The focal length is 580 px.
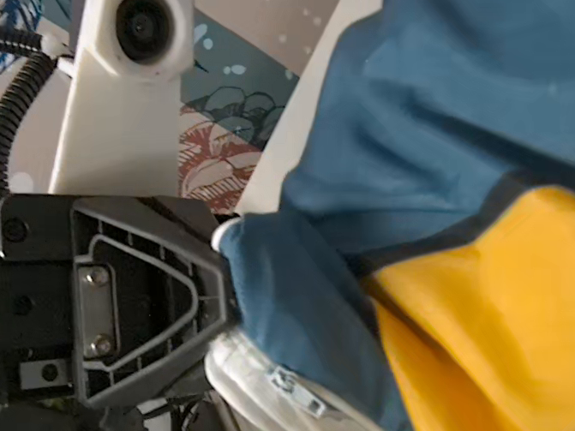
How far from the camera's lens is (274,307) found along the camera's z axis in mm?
138

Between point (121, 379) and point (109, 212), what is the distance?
0.166 ft

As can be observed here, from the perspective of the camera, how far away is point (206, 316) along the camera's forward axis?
6.02 inches

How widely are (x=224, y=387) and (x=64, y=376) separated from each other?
0.086 meters

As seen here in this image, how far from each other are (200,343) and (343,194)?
0.060 m

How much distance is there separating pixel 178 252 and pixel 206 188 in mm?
536

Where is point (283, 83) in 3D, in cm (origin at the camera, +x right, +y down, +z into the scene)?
(-0.7, -13.5, 69.0)

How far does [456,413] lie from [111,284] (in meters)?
0.118

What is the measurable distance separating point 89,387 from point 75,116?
0.291ft

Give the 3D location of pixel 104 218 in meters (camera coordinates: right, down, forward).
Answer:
(-0.059, 0.001, 0.183)

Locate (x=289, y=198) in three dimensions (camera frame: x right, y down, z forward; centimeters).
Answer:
(0.0, -0.4, 19.5)

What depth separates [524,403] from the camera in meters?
0.119

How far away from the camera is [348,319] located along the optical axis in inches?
5.77

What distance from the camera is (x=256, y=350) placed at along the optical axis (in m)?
0.139

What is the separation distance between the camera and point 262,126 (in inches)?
27.33

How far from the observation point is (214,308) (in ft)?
0.487

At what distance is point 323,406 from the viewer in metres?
0.138

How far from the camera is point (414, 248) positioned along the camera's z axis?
0.154 metres
